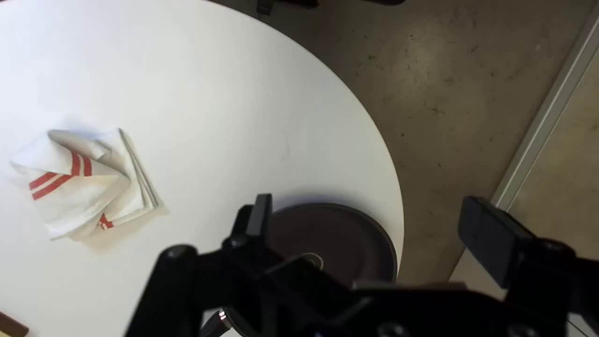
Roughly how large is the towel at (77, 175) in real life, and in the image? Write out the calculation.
Physical size ≈ 15.9 cm
Edge pixels: (55, 129), (104, 230)
Apparent size = sqrt((104 - 55)^2 + (230 - 129)^2) = 112 px
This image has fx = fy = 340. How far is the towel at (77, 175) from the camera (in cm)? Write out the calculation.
Depth = focal length * physical size / apparent size = 340 * 15.9 / 112 = 48.3 cm
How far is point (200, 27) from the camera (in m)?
0.48
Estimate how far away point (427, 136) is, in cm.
143.0
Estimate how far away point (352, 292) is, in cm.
8.8
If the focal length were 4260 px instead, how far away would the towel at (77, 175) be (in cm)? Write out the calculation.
Depth = focal length * physical size / apparent size = 4260 * 15.9 / 112 = 604.8 cm
